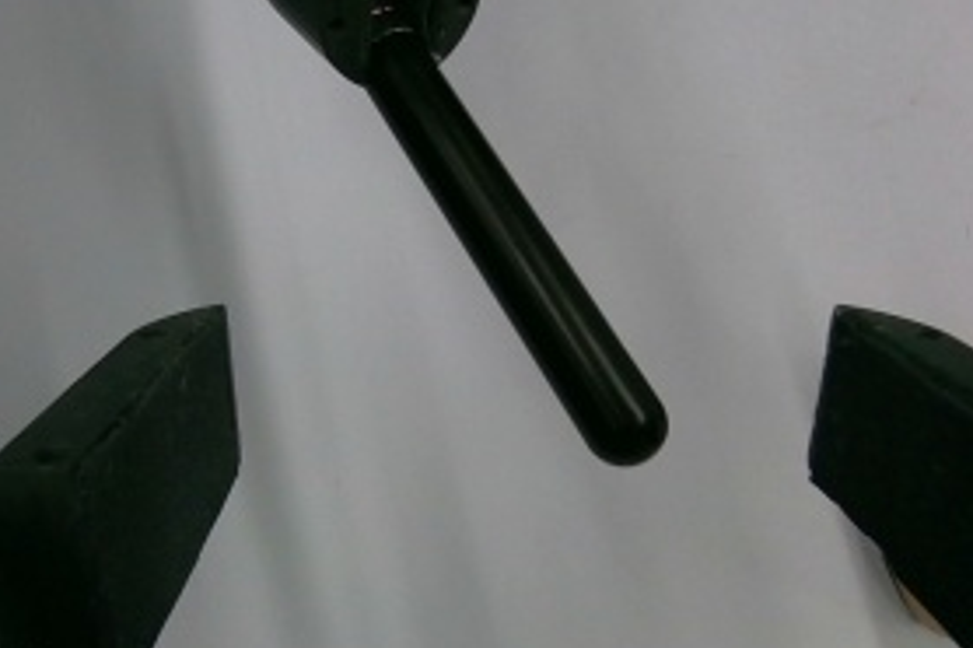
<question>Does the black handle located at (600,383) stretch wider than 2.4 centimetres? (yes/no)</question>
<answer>No</answer>
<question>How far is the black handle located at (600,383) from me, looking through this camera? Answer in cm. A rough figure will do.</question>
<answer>The black handle located at (600,383) sits about 11 centimetres away.</answer>
